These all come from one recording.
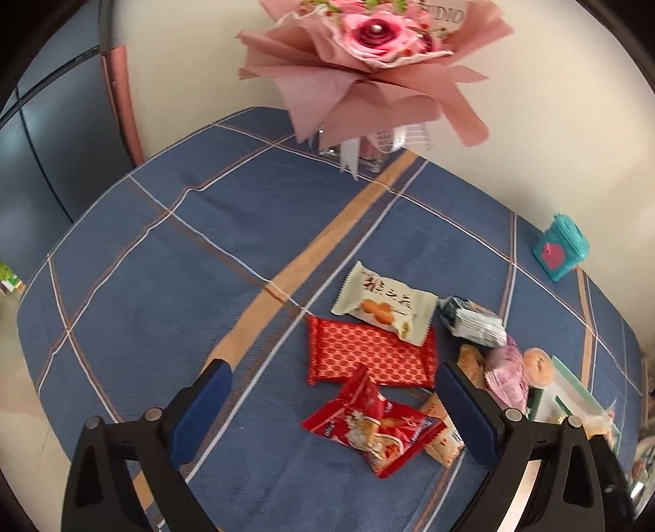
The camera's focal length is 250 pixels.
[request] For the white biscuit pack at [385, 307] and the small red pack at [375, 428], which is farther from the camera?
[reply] the white biscuit pack
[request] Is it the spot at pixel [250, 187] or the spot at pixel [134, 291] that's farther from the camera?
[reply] the spot at pixel [250, 187]
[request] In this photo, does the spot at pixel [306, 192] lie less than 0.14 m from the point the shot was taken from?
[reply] no
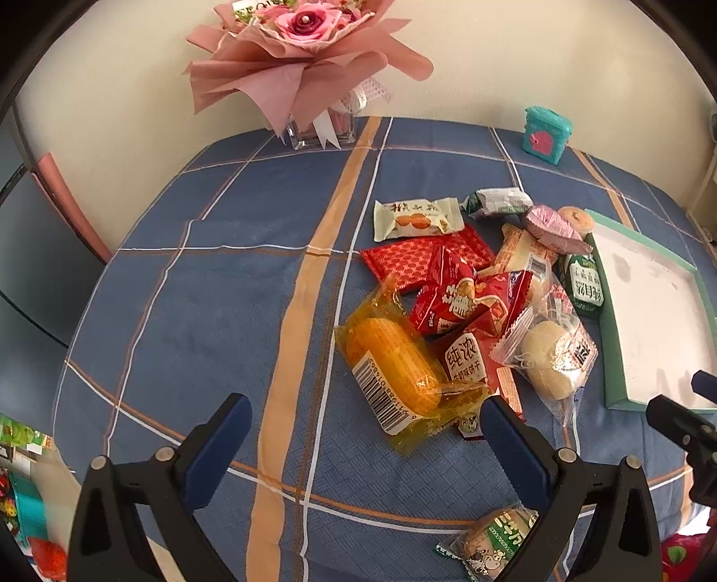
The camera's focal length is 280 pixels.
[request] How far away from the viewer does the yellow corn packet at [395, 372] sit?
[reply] about 0.152 m
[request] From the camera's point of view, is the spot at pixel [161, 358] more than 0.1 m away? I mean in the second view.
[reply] yes
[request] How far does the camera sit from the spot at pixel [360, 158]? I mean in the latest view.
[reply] about 0.356 m
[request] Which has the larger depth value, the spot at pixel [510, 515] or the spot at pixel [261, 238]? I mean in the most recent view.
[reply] the spot at pixel [261, 238]
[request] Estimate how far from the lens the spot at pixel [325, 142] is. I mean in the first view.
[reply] about 0.253 m
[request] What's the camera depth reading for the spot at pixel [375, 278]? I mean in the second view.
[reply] about 0.242 m
